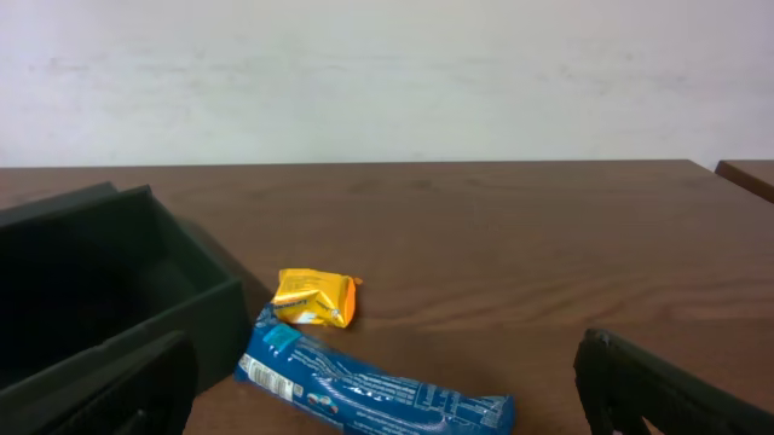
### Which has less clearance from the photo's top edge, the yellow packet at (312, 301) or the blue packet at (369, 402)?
the yellow packet

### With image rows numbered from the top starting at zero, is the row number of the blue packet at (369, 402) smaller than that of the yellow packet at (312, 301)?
no

